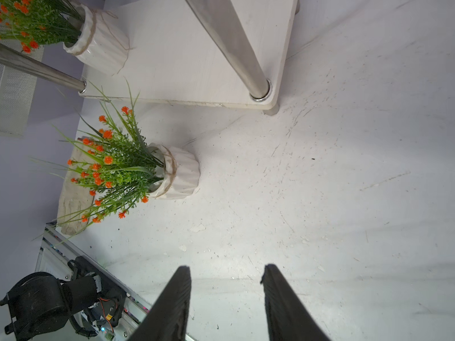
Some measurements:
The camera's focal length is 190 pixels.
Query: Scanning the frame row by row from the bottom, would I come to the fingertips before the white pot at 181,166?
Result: yes
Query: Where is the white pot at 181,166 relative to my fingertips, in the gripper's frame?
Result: 74 millimeters left, 52 millimeters down and 220 millimeters forward
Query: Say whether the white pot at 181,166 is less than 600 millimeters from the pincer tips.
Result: yes
